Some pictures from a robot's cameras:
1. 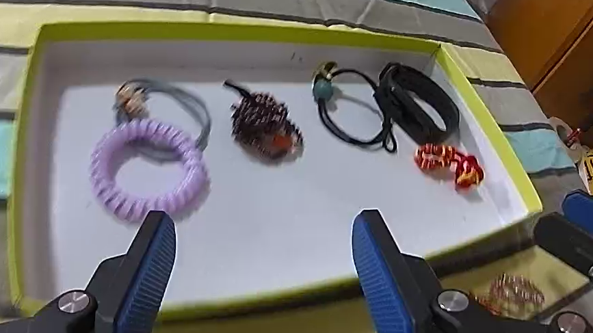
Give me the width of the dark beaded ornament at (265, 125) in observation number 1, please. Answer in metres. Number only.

0.031

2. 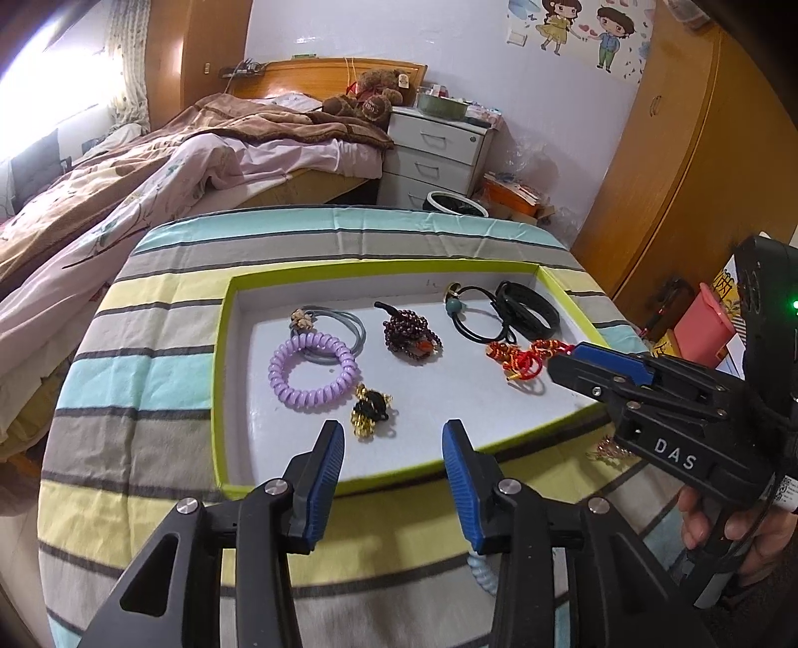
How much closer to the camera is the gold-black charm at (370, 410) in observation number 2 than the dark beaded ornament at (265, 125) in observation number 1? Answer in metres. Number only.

0.054

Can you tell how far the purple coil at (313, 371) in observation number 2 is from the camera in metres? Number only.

0.189

